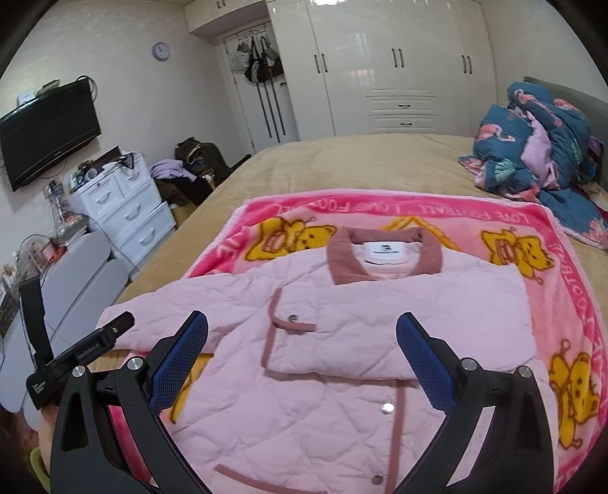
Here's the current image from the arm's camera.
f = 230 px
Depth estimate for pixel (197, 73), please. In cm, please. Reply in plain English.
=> 198.3 centimeters from the camera.
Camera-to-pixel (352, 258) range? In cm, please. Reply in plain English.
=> That's 43.7 centimeters.
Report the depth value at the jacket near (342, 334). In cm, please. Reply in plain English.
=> I'd estimate 30.4 centimeters.
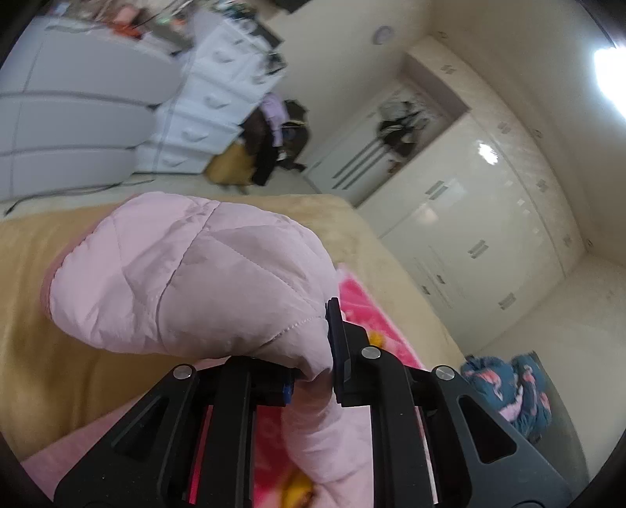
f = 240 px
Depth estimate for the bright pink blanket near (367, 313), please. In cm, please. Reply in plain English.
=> 65.2 centimeters from the camera.
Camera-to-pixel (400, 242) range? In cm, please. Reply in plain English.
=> That's 249.4 centimeters.
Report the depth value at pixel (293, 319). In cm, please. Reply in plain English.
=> I'd estimate 7.3 centimeters.
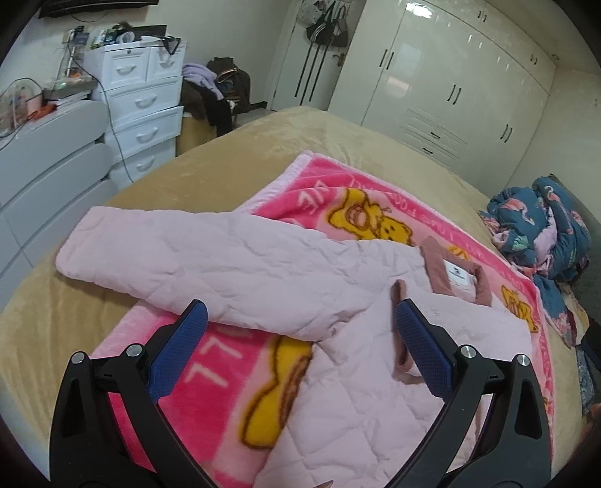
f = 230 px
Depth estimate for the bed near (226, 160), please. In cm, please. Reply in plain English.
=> 55.9 centimeters from the camera.
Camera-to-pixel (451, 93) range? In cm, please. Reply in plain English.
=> That's 167.6 centimeters.
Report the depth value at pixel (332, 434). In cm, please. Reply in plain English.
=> I'd estimate 16.8 centimeters.
